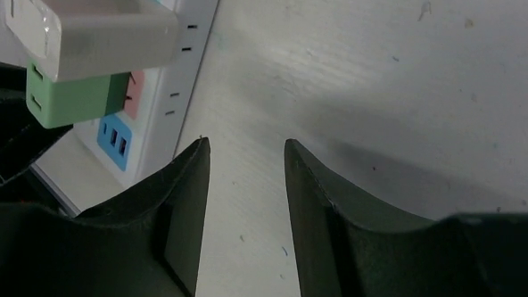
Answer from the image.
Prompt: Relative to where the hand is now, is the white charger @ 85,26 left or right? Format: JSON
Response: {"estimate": "left"}

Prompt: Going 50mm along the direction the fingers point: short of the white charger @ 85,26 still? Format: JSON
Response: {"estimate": false}

